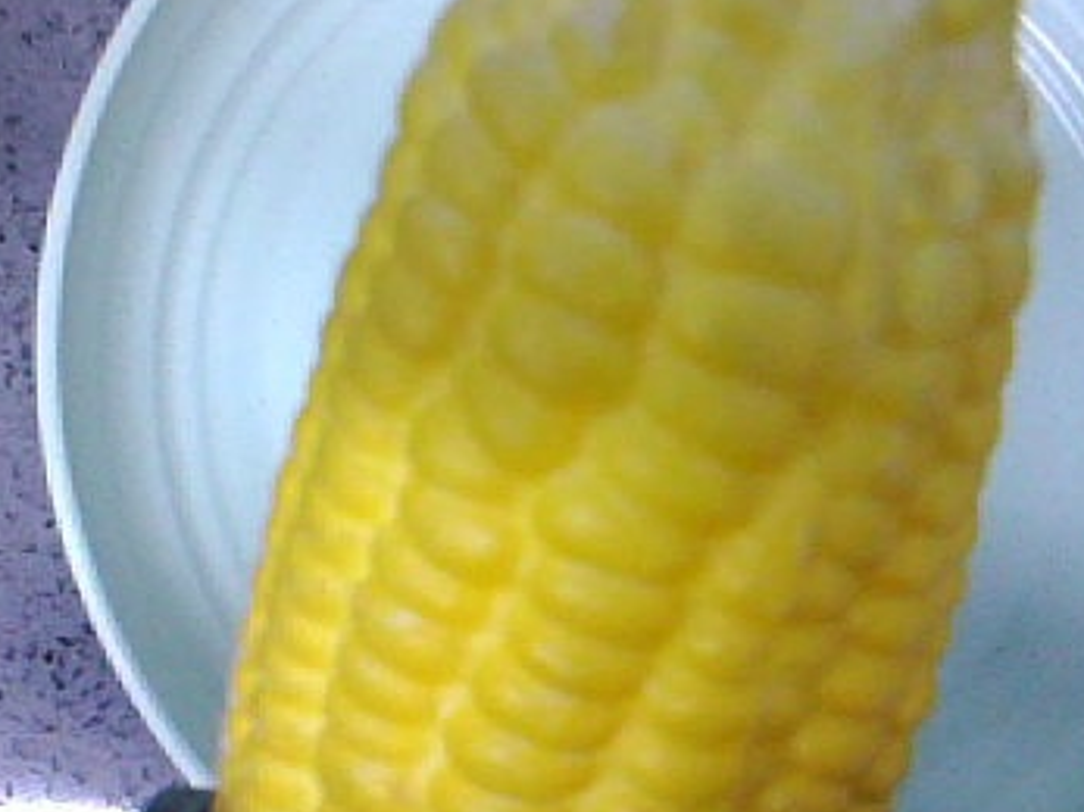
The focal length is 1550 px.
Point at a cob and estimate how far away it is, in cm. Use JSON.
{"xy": [616, 569], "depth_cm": 8.4}
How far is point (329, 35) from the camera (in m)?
0.242
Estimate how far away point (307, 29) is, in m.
0.241
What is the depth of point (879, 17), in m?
0.077
